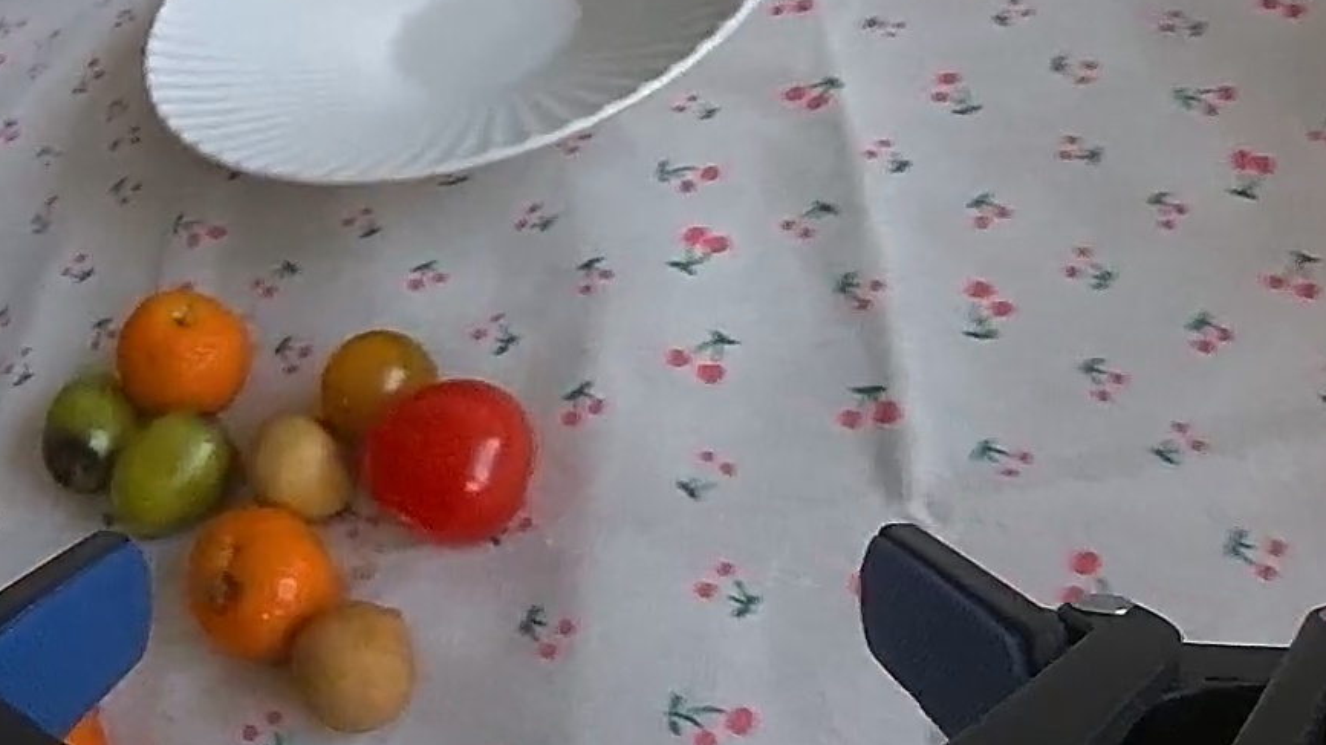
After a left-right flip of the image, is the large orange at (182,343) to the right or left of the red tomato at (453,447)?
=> Right
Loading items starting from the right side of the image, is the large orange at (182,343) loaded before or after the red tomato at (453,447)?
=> After
